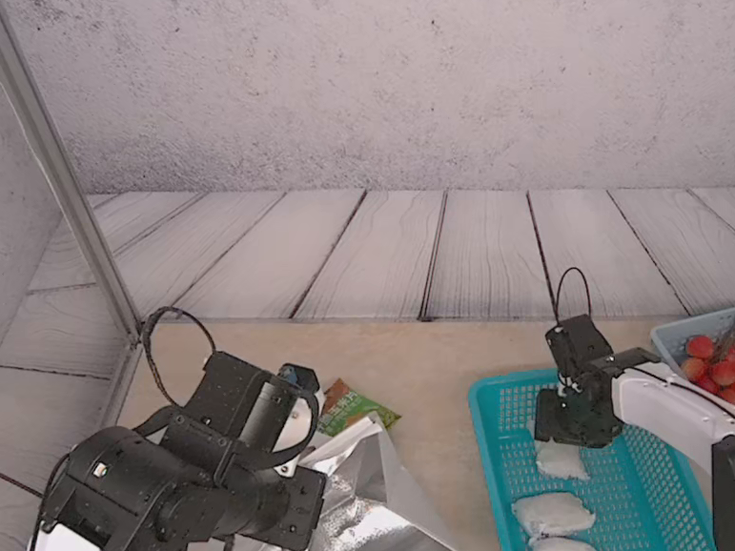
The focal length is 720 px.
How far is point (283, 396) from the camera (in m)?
0.503
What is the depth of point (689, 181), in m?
1.070
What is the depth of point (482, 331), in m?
1.237
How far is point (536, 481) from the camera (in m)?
1.039
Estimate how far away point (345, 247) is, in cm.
116.0
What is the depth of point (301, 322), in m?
1.269
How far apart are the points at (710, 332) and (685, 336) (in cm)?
4.9
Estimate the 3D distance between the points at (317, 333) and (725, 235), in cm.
68.8
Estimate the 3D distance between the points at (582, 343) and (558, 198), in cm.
32.9
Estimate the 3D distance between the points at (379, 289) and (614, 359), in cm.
53.2
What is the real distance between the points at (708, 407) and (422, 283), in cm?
63.6
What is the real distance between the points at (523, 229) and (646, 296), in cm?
26.6
